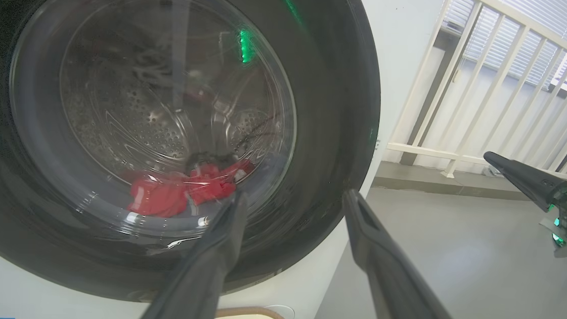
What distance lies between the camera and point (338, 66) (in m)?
0.256

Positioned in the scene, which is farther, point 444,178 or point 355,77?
point 444,178

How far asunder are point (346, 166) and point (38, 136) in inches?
13.96

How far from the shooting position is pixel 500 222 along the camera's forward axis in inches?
52.22

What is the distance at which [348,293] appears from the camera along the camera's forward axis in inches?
27.03

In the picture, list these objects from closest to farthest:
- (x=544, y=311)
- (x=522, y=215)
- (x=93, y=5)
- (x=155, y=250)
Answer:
(x=93, y=5) < (x=155, y=250) < (x=544, y=311) < (x=522, y=215)

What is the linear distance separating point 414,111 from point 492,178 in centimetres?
86.6

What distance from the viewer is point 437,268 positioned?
0.868 metres

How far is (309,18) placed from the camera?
0.777 ft

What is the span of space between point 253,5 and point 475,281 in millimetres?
1122

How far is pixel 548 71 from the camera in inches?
55.34

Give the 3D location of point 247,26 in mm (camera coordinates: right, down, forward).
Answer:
(-37, -139, 268)

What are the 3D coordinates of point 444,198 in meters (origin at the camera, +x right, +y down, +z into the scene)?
(1.016, 0.245, 1.483)

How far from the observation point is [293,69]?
0.869ft

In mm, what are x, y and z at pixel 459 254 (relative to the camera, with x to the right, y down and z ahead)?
(746, 402, 974)

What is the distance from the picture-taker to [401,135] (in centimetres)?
160.9

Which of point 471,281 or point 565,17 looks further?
point 565,17

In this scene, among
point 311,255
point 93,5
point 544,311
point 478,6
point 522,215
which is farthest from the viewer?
point 522,215

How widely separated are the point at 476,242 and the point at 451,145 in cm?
75.6

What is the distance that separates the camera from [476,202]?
1.514 meters

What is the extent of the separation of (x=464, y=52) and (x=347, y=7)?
1.576 m

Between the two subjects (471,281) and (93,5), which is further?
(471,281)

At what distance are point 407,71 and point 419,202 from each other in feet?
4.187
